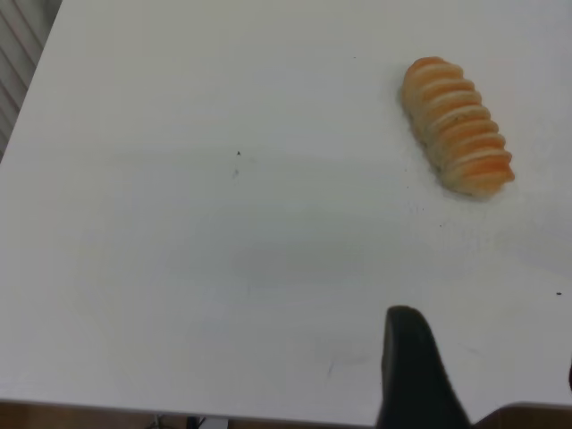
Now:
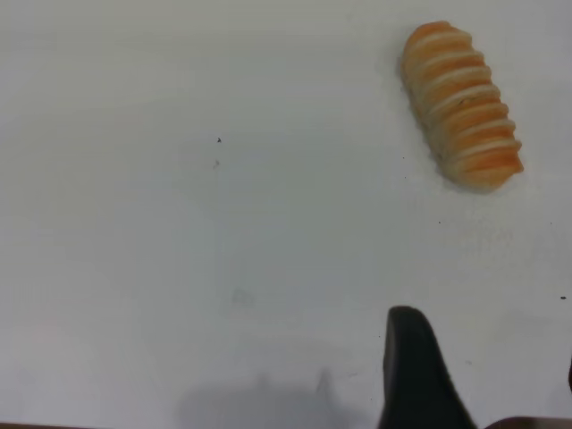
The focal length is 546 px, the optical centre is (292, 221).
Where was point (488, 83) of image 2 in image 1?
[479, 105]
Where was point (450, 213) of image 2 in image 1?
[448, 218]
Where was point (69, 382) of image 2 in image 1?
[86, 361]
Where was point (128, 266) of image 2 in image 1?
[148, 257]
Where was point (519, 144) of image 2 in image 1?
[510, 155]
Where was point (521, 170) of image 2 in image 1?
[513, 178]
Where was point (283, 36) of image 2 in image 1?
[297, 69]
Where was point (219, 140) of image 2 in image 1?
[238, 154]
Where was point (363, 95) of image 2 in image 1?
[367, 118]
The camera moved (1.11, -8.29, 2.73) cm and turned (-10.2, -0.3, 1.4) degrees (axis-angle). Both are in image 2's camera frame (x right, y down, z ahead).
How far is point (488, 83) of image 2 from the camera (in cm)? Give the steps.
In image 1: (479, 105)
Lens distortion: small
With the camera's turn undone = (479, 105) rotated by (10.2, 0.3, -1.4) degrees = (489, -7)
Disparity in y = -7 - 83 = -90 px
Pixels from centre = -7 - 221 = -228 px
Depth = (focal length × move down - pixels from centre × move ahead) / disparity = (546 × (-8.29) - (-228) × 2.73) / (-90) = (-4526.34 - (-622.44)) / (-90) = -3903.9 / (-90) = 43.4 cm
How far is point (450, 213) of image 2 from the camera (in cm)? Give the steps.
In image 1: (448, 218)
Lens distortion: small
With the camera's turn undone = (448, 218) rotated by (10.2, 0.3, -1.4) degrees = (453, 116)
Disparity in y = 116 - 213 = -97 px
Pixels from centre = 116 - 221 = -105 px
Depth = (focal length × move down - pixels from centre × move ahead) / disparity = (546 × (-8.29) - (-105) × 2.73) / (-97) = (-4526.34 - (-286.65)) / (-97) = -4239.69 / (-97) = 43.7 cm
